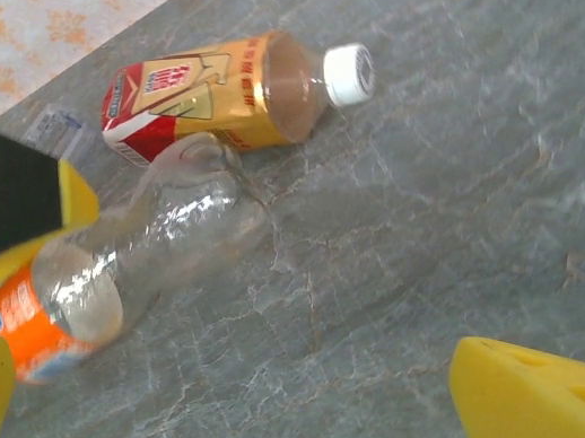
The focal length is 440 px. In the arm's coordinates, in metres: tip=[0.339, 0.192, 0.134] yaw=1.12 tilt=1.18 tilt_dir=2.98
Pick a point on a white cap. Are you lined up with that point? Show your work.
White cap: pixel (349, 75)
Spot straight below the gripper: (404, 427)
Error right in the image ≈ 0.021 m (as if seen from straight overhead; perspective puts the point's pixel left of the landing spot)
Error up in the image ≈ 0.151 m
Image right, in the arm's axes = (cos(yaw), sin(yaw)) = (cos(1.12), sin(1.12)) = (0.436, 0.900)
Image up, in the arm's axes = (-sin(yaw), cos(yaw)) = (-0.900, 0.436)
Move = error right × image right + error up × image up = 0.021 × (0.436, 0.900) + 0.151 × (-0.900, 0.436) = (-0.127, 0.085) m
New position = tip + move = (0.339, 0.192) + (-0.127, 0.085) = (0.212, 0.277) m
Length of the move = √((-0.127)² + 0.085²) = 0.153 m
Lined up (within 0.02 m)? 0.153 ≥ 0.02, so no
